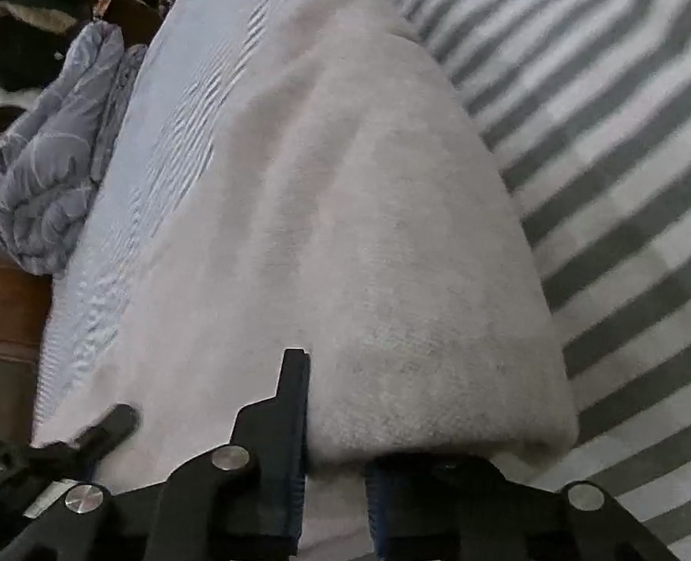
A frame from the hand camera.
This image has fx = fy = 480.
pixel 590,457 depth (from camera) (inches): 4
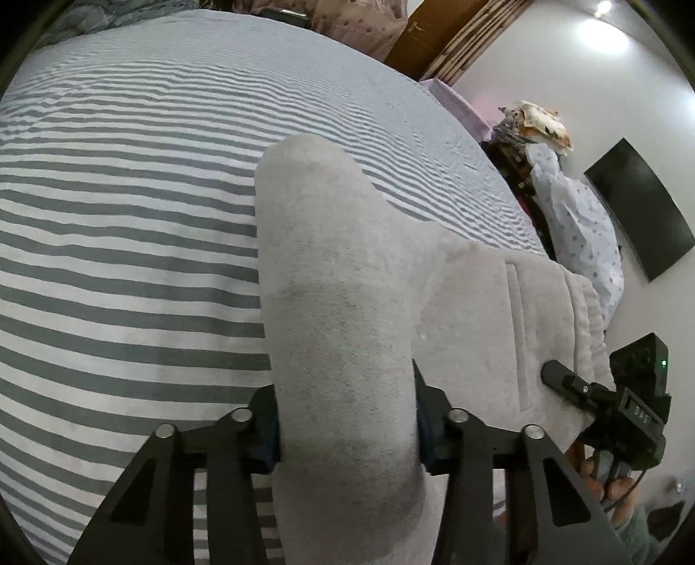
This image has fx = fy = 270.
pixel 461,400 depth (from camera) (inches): 6
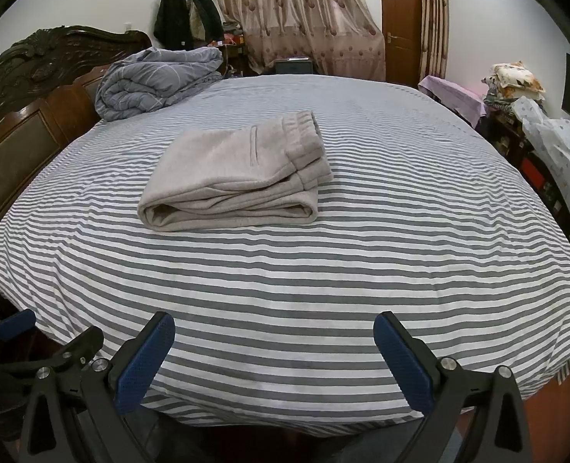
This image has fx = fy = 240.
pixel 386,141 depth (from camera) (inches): 19
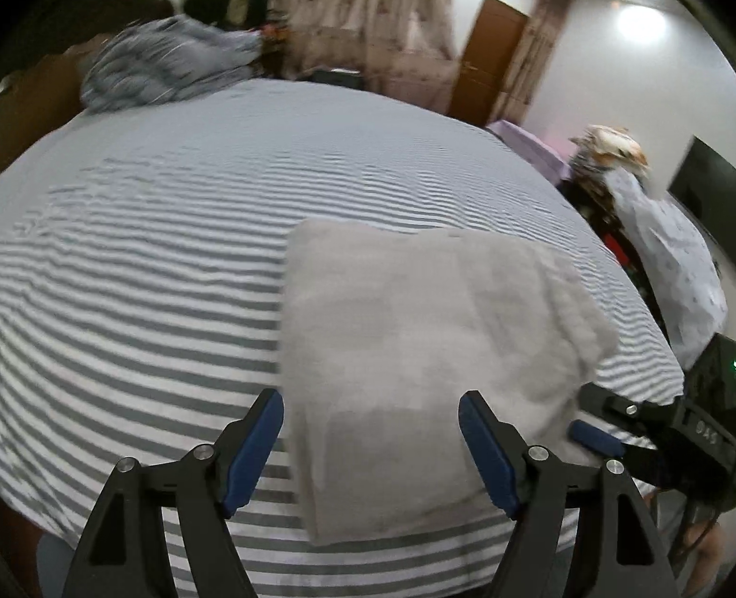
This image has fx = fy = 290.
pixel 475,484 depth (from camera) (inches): 4
